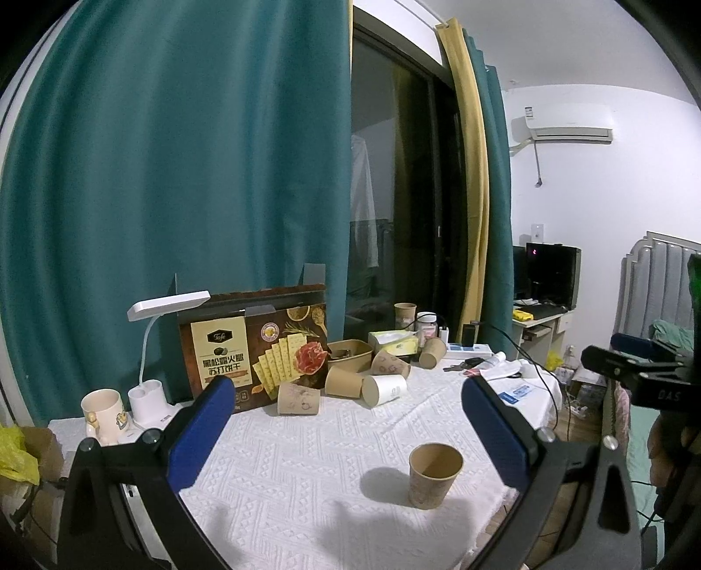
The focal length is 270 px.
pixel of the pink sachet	not in view
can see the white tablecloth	YES
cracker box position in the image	256,355
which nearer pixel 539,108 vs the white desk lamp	white desk lamp
